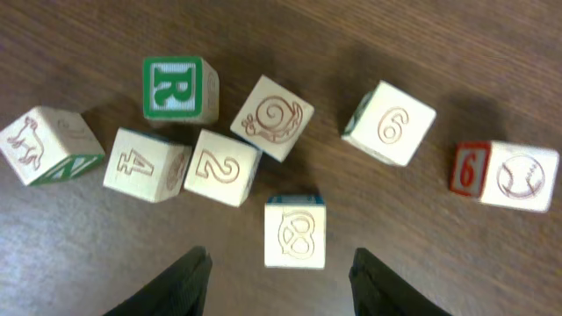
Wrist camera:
**Question:** need width of the block at 276,113
Answer in centimetres.
**Answer:** 3.0 cm

